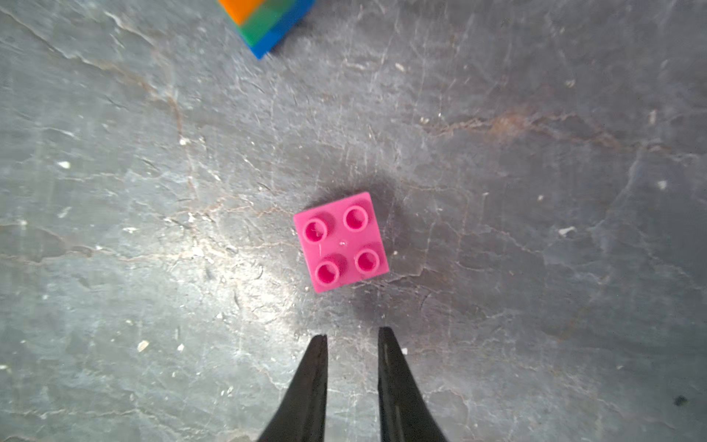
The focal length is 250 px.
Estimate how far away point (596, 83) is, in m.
0.111
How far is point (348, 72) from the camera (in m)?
0.111
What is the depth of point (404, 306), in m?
0.121
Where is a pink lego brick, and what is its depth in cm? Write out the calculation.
Pixel: (337, 227)
Opposite edges: (330, 203), (354, 282)
Size in pixels = sqrt((354 - 330)^2 + (282 - 203)^2) = 83 px
True size ≈ 3.1 cm
Distance = focal length * true size / size in pixels = 250 * 3.1 / 83 = 9.3 cm
